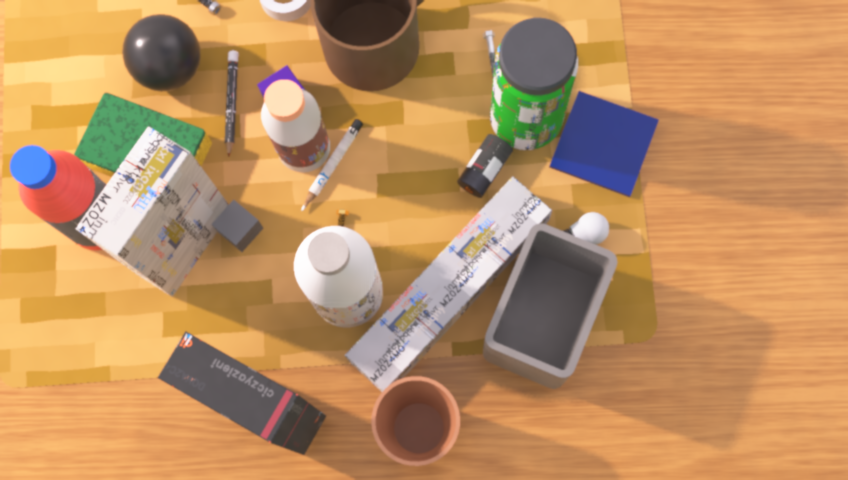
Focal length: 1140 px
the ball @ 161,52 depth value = 96.3 cm
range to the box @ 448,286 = 93.8 cm
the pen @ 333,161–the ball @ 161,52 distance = 17.1 cm
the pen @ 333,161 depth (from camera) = 99.4 cm
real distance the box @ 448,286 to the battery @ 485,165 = 11.2 cm
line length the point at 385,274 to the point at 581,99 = 23.1 cm
